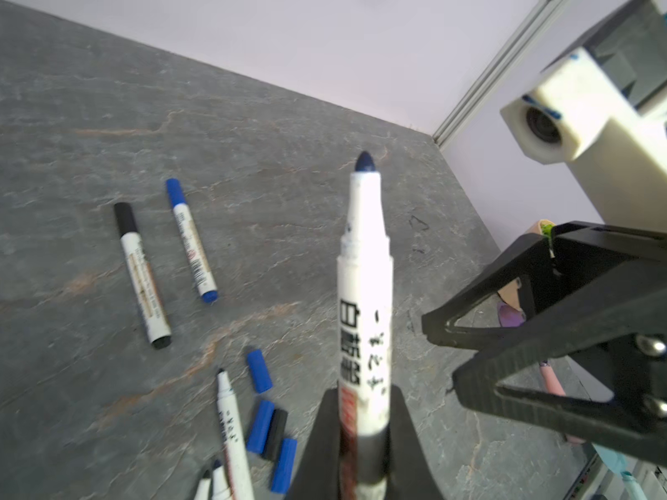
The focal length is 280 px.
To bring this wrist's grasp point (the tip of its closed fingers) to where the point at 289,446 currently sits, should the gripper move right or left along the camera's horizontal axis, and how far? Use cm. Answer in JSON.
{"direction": "left", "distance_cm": 4.3}

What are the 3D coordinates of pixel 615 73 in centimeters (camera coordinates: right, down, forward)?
(9.8, -5.7, 8.8)

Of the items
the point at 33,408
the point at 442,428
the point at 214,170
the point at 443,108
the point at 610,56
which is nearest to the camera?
the point at 610,56

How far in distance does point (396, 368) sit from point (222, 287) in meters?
0.213

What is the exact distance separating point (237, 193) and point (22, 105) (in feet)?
0.683

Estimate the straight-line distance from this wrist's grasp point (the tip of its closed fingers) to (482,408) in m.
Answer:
0.054

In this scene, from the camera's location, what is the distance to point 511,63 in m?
0.632

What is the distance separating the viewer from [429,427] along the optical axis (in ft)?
1.023

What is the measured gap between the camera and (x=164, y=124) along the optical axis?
1.207 feet

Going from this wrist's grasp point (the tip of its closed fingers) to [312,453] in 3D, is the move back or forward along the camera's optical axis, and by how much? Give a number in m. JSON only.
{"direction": "back", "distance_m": 0.034}

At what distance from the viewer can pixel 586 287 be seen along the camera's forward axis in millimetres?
96

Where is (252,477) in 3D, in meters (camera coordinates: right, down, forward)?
(-0.062, 0.165, 0.227)

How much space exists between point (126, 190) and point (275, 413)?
0.254m

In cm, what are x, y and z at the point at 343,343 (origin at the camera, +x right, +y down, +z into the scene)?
(0.3, 2.0, 6.6)

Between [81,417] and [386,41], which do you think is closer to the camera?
[81,417]

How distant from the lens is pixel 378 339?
6.4cm

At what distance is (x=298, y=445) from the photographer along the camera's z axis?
251mm

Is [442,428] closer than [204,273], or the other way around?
[204,273]

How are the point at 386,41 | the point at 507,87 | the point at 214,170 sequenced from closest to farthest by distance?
1. the point at 214,170
2. the point at 386,41
3. the point at 507,87

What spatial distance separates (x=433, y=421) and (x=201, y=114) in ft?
1.560

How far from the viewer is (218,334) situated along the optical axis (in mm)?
271

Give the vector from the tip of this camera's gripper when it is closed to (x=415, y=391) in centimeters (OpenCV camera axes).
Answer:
(9.1, 10.6, 23.2)

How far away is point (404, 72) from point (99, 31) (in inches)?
20.50

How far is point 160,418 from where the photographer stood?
22.4cm

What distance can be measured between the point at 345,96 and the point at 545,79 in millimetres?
567

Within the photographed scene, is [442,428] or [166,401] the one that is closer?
[166,401]

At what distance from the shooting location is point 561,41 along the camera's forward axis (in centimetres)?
54.8
